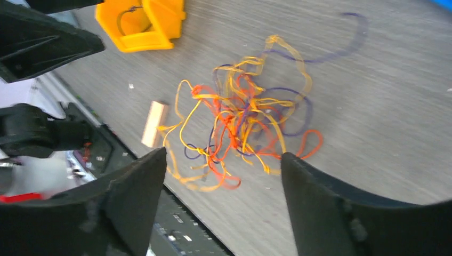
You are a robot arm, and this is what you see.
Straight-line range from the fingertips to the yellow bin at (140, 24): 369 millimeters.
